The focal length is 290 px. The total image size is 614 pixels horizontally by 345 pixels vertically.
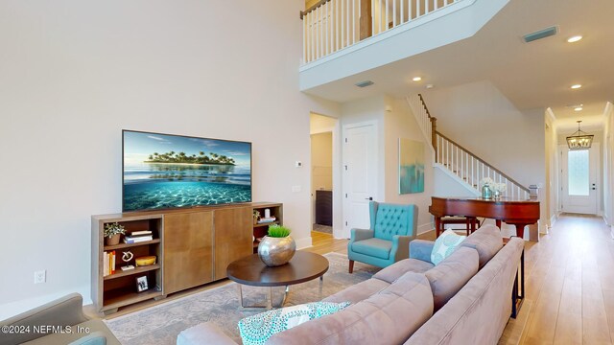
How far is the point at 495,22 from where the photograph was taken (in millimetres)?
2902

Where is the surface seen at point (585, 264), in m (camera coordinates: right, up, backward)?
(3.97, -1.32, -4.18)

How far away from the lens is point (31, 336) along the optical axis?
1.54 m

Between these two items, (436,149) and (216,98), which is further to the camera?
(436,149)

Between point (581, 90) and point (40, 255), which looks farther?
point (581, 90)

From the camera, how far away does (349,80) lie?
4.66 metres

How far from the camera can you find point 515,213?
4117 mm

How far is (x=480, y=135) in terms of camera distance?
764 centimetres

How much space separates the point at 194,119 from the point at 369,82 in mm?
2770

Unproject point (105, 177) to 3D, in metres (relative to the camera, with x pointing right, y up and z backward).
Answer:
(-2.22, -0.06, -3.22)

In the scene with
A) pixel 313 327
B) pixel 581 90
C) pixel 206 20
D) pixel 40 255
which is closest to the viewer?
pixel 313 327

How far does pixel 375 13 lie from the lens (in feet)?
19.6

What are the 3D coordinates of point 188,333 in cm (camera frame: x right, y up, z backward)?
(-45, -61, -110)

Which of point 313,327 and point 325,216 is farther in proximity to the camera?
point 325,216

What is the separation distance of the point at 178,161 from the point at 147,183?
44 cm

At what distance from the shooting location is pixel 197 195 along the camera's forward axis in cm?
376

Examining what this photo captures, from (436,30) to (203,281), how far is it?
4016 millimetres

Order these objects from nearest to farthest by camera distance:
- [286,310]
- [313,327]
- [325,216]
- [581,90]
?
[313,327], [286,310], [581,90], [325,216]

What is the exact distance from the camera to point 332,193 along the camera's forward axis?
21.7 feet

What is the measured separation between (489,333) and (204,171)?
3.34 m

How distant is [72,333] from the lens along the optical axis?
1591 millimetres

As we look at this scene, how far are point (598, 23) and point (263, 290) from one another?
14.3 feet

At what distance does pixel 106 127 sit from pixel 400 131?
5.01 meters
